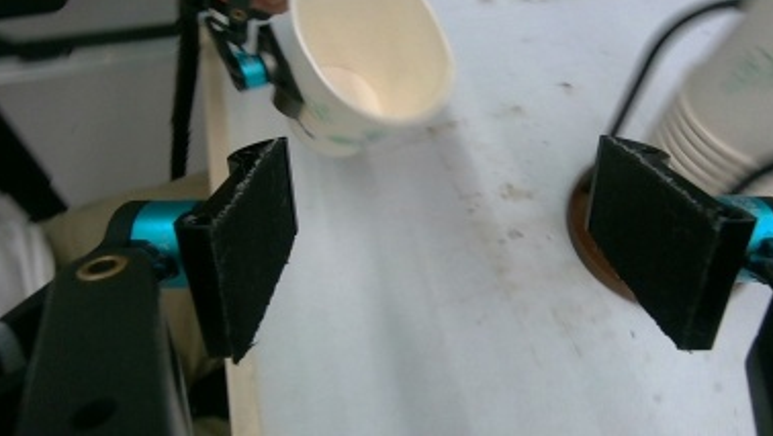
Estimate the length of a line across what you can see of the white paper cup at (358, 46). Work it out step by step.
Real size ≈ 6.7 cm
Opposite edges: (287, 58), (443, 34)
Size in pixels = √((443 - 287)² + (58 - 34)²) = 158 px
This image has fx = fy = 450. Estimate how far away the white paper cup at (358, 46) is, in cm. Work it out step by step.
Depth = focal length · real size / size in pixels = 450 · 6.7 / 158 = 19.1 cm
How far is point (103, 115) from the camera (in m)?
1.225
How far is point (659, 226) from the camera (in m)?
0.085
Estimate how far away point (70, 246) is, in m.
0.364
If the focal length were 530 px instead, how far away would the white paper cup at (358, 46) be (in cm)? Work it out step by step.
Depth = focal length · real size / size in pixels = 530 · 6.7 / 158 = 22.5 cm
